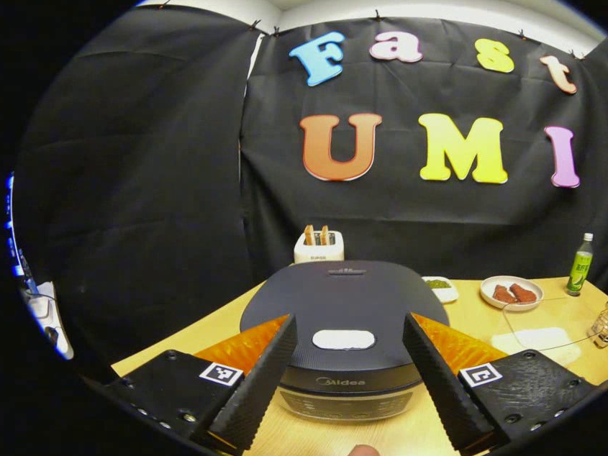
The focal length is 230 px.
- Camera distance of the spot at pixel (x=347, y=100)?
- 79.6 centimeters
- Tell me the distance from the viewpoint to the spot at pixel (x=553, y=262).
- 51.9 centimeters
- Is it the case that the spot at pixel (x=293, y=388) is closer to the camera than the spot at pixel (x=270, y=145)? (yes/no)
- yes
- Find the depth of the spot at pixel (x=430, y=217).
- 74.0 centimeters
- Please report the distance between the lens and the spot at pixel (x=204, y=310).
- 88.3 centimeters
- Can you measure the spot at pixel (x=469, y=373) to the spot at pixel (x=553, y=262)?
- 108.4 centimeters
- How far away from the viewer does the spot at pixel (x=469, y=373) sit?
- 5.4 centimeters
